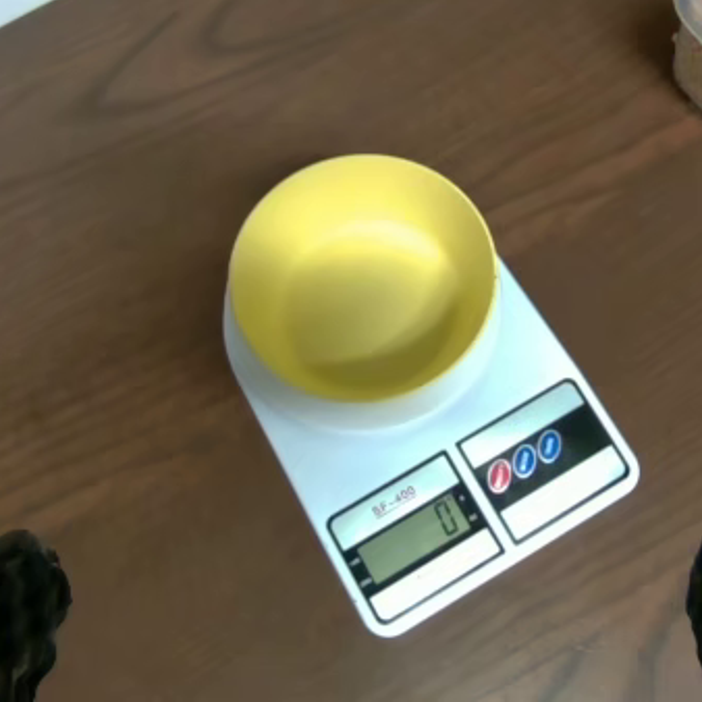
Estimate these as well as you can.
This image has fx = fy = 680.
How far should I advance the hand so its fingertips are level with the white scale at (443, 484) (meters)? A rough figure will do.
The white scale at (443, 484) is 0.19 m ahead.

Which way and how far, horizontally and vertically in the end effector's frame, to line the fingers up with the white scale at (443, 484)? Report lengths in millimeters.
To center the white scale at (443, 484) on the tool axis, the gripper moves 32 mm right and 138 mm down.

